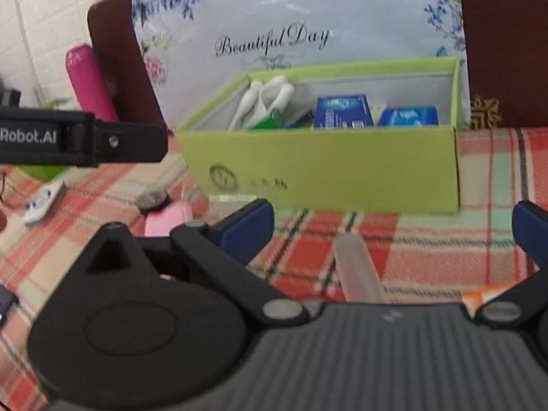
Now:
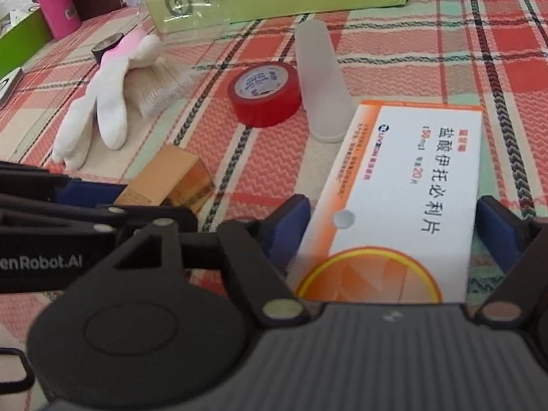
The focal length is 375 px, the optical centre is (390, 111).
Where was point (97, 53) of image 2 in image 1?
[142, 210]
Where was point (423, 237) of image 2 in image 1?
out of view
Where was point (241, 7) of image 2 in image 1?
[288, 196]
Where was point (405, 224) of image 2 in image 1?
out of view
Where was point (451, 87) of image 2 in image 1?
hidden
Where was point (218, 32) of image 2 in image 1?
hidden
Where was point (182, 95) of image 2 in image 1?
hidden
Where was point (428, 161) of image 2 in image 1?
out of view
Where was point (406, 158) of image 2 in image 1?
out of view
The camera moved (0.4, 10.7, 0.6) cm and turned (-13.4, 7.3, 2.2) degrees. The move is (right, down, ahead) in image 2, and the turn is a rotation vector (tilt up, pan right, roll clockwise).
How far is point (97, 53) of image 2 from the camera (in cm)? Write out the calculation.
Match in image 1: (142, 210)
Lens distortion: too large to triangulate
Depth ≈ 31.6 cm
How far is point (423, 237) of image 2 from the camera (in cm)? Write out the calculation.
Match in image 1: out of view, so can't triangulate
Depth ≈ 12.1 cm
